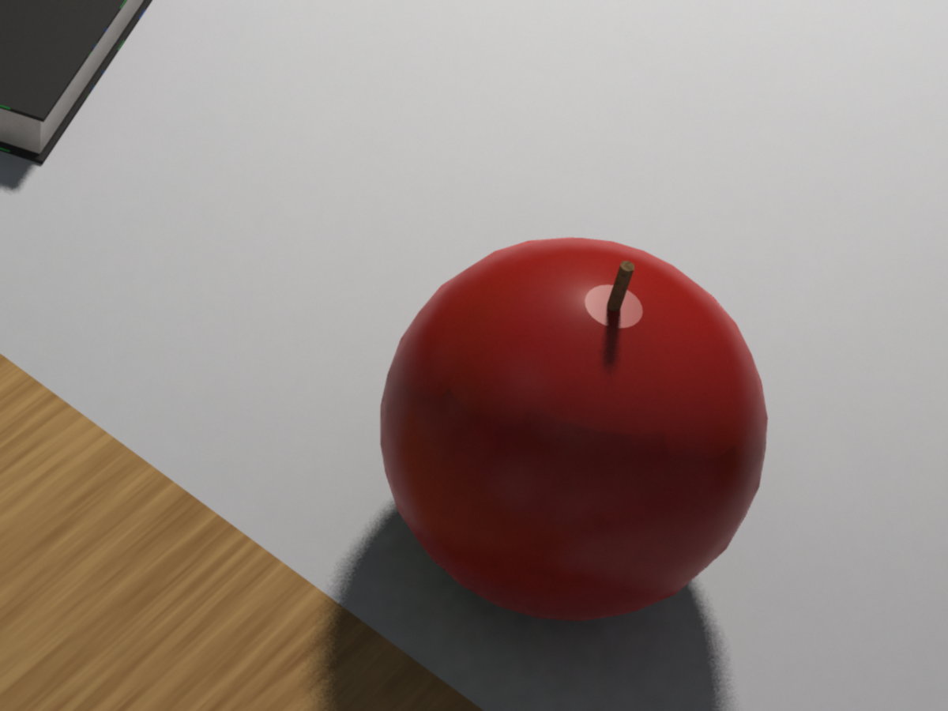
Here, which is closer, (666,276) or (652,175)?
(666,276)

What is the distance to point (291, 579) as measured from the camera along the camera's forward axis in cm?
37.2

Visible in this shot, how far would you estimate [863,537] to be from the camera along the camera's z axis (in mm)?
405

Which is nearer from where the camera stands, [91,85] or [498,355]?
[498,355]

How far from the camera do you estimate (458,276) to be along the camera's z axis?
14.16 inches

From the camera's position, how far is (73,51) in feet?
1.450

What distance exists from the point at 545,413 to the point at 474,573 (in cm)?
3.6

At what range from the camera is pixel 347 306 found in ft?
1.387

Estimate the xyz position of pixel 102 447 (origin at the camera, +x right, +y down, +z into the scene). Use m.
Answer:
(-0.074, 0.018, 0.385)

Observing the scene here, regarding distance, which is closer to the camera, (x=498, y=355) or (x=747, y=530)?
(x=498, y=355)

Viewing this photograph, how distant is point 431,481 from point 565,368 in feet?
0.105

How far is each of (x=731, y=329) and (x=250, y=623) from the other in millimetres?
105

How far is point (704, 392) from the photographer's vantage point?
0.339 metres

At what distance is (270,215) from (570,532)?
0.136 m

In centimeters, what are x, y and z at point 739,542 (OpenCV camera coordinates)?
(5.5, 3.8, 39.8)

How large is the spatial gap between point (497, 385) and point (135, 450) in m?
0.089

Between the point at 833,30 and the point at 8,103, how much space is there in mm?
225

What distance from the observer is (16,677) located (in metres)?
0.347

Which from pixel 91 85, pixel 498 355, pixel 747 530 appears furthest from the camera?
pixel 91 85

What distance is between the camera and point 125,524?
0.373 m

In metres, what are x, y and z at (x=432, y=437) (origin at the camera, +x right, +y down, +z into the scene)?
(-0.007, 0.014, 0.341)

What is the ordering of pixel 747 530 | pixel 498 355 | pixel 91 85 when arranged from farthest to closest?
pixel 91 85
pixel 747 530
pixel 498 355

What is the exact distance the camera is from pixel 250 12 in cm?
48.5
